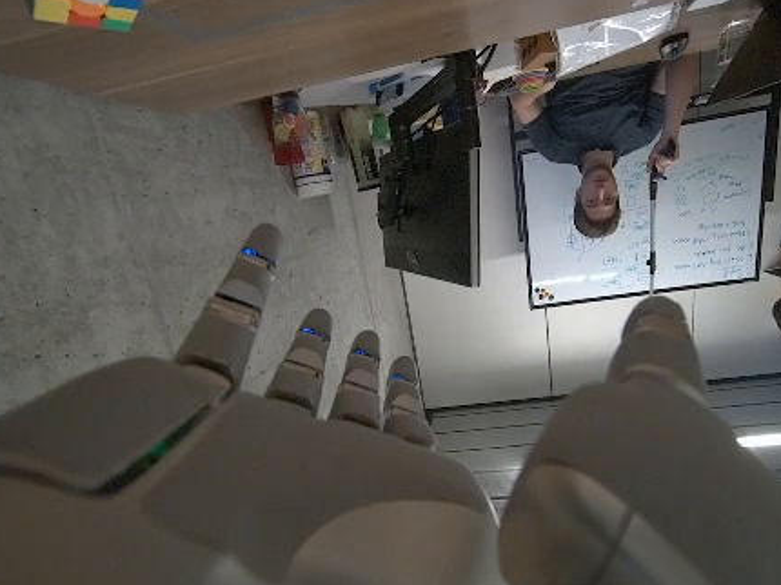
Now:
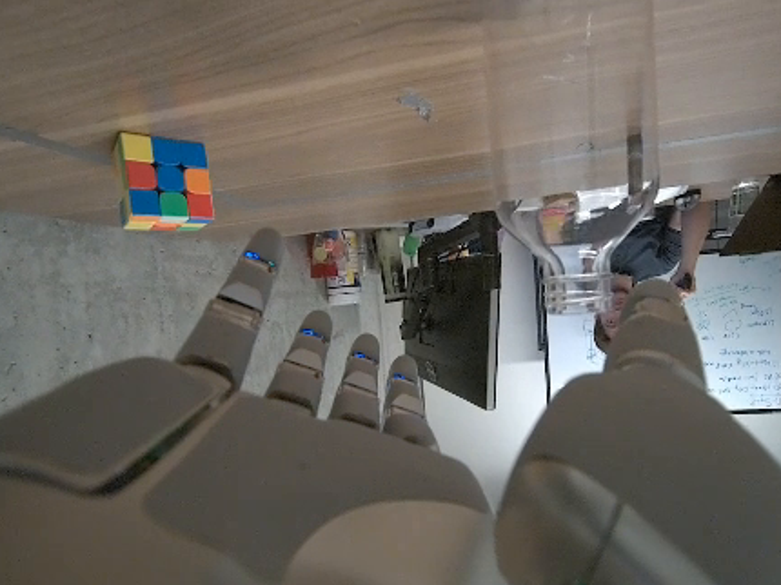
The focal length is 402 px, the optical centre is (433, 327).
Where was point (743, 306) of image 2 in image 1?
[721, 177]
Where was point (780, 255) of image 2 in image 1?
[761, 117]
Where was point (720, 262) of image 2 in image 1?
[701, 130]
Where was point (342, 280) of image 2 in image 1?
[310, 168]
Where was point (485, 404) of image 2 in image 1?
[470, 282]
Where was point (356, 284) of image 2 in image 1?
[326, 172]
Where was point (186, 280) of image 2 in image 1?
[134, 156]
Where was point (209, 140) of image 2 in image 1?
out of view
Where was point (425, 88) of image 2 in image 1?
out of view
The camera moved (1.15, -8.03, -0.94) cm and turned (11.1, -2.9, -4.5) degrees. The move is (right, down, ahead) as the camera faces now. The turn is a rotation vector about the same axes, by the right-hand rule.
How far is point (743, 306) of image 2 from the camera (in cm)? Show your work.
Match in image 1: (721, 177)
Lens distortion: small, but non-square pixels can throw off triangulation
Depth by eye ~ 200.6 cm
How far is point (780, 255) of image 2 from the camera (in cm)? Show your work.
Match in image 1: (761, 117)
Lens distortion: small, but non-square pixels can throw off triangulation
Depth by eye ~ 195.4 cm
